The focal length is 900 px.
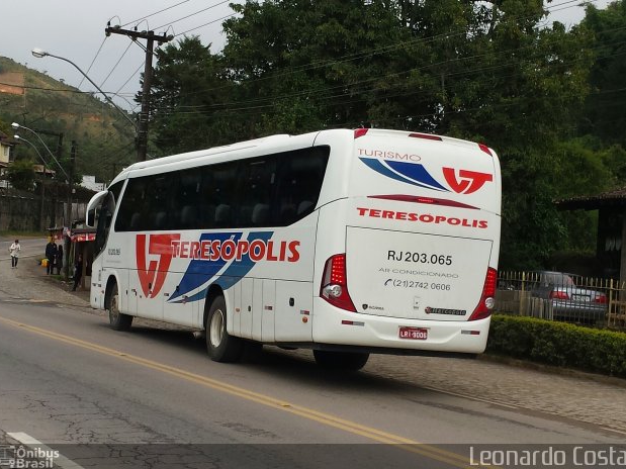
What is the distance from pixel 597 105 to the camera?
67.8 m

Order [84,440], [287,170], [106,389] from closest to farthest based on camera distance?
[84,440]
[106,389]
[287,170]

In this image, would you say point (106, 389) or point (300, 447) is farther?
point (106, 389)

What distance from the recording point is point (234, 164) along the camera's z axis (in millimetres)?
15292

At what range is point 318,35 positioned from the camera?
108 ft

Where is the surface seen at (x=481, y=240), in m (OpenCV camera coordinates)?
(2.45, 0.08, 13.11)

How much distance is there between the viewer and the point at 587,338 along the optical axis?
56.7ft

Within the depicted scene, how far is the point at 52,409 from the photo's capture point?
9.79 meters

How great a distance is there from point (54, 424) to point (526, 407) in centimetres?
679

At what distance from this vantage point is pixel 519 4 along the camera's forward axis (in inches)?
1195

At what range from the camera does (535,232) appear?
1547 inches

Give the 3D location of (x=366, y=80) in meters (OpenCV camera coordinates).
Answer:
(1.90, -5.46, 32.04)

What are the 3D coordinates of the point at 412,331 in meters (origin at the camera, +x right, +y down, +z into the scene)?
(1.37, 1.34, 12.52)

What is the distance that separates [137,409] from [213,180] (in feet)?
21.8

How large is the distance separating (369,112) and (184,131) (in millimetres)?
17318

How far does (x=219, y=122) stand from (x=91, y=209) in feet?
61.3

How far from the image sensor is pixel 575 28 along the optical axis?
3147 centimetres

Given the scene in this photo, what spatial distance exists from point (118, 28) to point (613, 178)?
2884 cm

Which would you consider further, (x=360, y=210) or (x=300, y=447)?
(x=360, y=210)

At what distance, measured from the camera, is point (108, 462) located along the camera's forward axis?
297 inches

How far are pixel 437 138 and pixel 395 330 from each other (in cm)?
286

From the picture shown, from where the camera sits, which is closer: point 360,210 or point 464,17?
point 360,210

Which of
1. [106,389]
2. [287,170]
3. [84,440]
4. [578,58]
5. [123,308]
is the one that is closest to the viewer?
[84,440]
